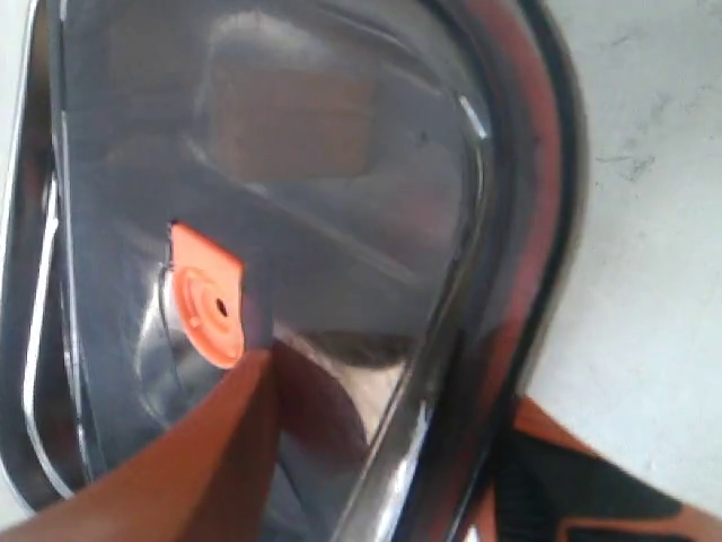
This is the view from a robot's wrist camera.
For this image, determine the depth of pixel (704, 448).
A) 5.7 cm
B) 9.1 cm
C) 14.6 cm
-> C
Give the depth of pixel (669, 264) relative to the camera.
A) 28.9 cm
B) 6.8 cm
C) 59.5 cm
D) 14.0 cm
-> D
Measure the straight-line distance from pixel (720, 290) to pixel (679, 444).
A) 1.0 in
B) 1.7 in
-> B
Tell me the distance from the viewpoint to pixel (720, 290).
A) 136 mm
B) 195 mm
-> A
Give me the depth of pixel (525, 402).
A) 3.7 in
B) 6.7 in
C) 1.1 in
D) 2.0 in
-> A
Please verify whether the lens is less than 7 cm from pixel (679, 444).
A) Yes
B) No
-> B
